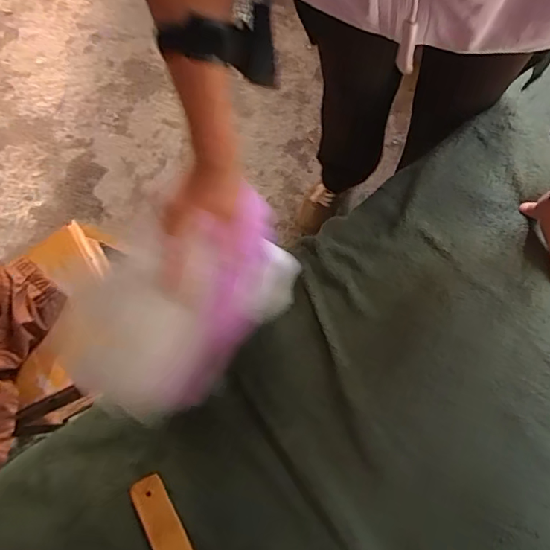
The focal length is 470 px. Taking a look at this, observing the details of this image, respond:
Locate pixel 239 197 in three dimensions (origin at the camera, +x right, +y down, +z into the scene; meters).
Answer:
(-0.030, -0.080, 0.489)

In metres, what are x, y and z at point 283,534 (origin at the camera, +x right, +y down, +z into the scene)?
(0.018, 0.282, 0.530)

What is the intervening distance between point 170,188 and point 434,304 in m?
0.887

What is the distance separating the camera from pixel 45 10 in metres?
1.466

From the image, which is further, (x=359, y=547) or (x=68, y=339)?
(x=68, y=339)

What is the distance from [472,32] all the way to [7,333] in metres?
0.871

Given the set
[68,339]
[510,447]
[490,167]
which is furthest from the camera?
[68,339]

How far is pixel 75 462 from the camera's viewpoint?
0.612 m

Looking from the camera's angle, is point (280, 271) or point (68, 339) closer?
point (280, 271)

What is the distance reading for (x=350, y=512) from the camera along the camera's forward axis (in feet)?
1.699

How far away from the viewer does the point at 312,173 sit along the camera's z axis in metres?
1.217

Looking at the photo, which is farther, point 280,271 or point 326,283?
point 326,283

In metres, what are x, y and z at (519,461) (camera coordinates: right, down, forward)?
(0.284, 0.215, 0.500)

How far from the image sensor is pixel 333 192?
1.106 metres

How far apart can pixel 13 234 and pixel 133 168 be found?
0.329 meters

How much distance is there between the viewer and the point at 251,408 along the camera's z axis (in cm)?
56.5

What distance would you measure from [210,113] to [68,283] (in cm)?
59.7

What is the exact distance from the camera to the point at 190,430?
1.925ft

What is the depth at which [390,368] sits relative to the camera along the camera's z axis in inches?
21.63

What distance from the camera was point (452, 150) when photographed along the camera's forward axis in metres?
0.618

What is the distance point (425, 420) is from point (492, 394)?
8.8cm

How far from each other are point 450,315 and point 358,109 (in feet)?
1.282

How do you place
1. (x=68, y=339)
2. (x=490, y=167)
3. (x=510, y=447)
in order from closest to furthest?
(x=510, y=447), (x=490, y=167), (x=68, y=339)
